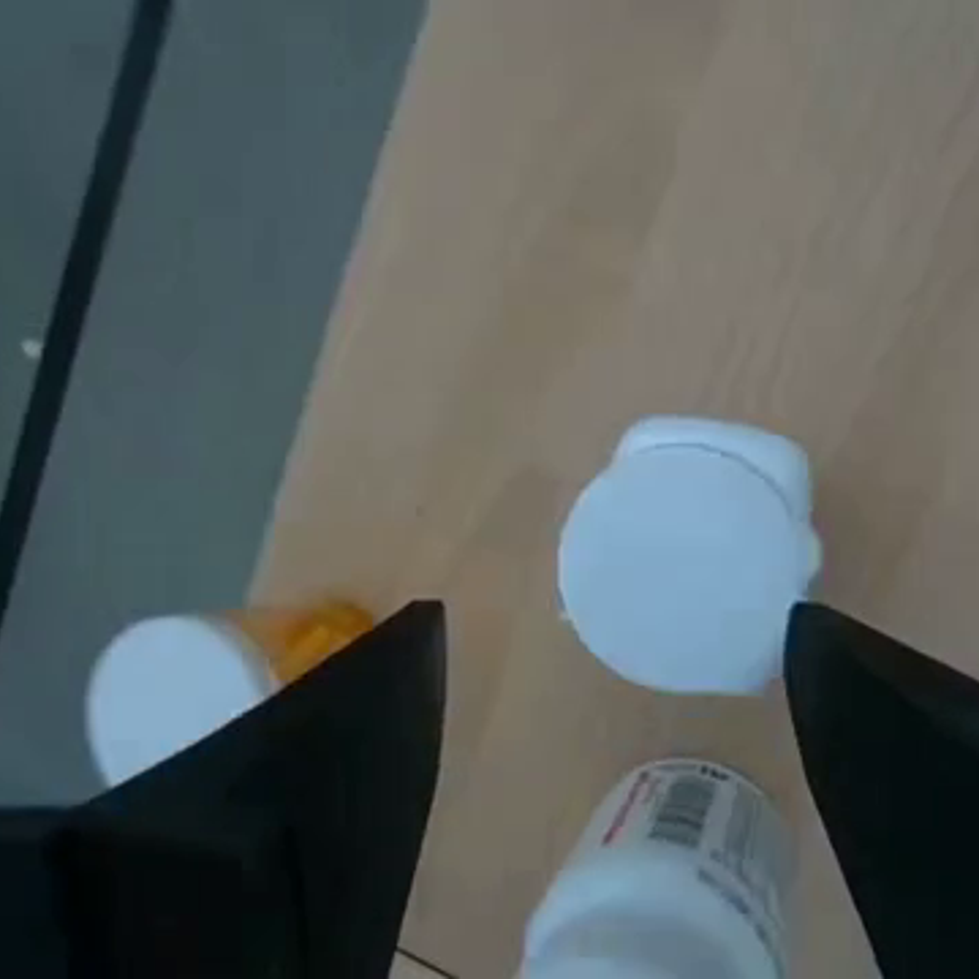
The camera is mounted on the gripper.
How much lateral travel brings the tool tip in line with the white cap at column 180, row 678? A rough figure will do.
Left by 9 cm.
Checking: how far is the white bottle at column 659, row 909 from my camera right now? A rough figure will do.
Roughly 15 cm.
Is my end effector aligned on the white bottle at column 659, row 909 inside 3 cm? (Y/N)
N.
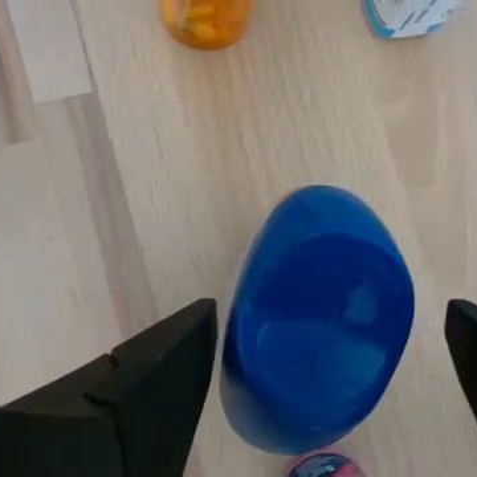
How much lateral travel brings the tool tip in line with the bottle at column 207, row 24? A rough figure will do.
Left by 5 cm.
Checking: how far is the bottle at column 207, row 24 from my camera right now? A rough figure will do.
Roughly 17 cm.
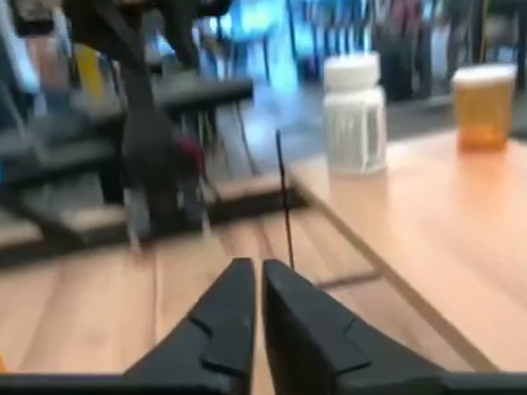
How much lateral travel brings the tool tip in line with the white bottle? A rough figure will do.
Right by 10 cm.
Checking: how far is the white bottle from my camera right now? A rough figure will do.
Roughly 37 cm.
